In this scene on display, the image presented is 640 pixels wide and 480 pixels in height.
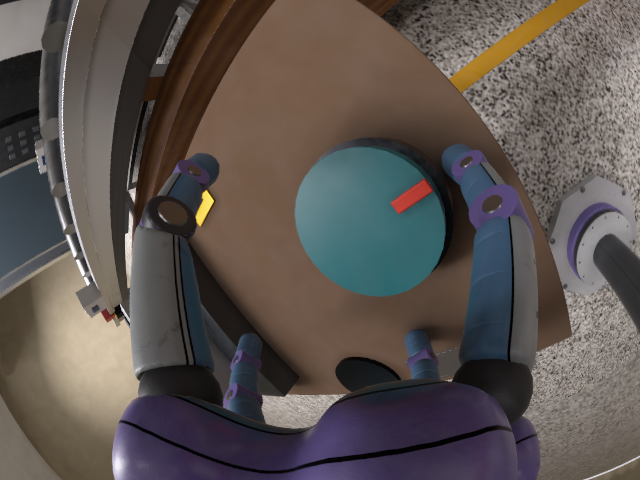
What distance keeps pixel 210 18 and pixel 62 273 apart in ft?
20.575

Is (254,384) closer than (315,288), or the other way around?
(254,384)

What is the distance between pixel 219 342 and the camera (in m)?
0.342

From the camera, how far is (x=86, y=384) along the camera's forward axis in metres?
2.611

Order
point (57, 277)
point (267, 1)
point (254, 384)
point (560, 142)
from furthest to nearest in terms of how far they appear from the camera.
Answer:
point (57, 277)
point (560, 142)
point (267, 1)
point (254, 384)

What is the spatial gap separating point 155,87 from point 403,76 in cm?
66.0

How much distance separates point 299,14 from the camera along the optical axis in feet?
0.448

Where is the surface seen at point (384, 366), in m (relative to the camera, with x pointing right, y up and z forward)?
(0.073, -0.143, 0.245)

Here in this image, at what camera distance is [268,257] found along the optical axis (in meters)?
0.263

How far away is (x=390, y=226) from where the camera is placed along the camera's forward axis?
13.9cm

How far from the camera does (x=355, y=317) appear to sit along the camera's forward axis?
238 millimetres

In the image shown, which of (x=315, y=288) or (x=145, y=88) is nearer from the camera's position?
(x=315, y=288)

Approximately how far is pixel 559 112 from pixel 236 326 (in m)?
1.176

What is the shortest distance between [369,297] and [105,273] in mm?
1310

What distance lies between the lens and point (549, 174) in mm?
611

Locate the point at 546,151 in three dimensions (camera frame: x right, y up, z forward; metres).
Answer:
(0.842, 0.329, 0.586)

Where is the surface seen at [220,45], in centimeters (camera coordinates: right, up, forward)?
(-19.7, 38.5, 34.7)

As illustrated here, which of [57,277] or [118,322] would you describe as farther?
[57,277]

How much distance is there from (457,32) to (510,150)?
1.602 ft

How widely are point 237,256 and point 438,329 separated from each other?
240 mm

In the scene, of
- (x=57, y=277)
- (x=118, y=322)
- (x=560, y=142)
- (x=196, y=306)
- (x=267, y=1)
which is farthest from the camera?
(x=57, y=277)

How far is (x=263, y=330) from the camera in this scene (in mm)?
339

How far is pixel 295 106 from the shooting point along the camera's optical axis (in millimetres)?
176
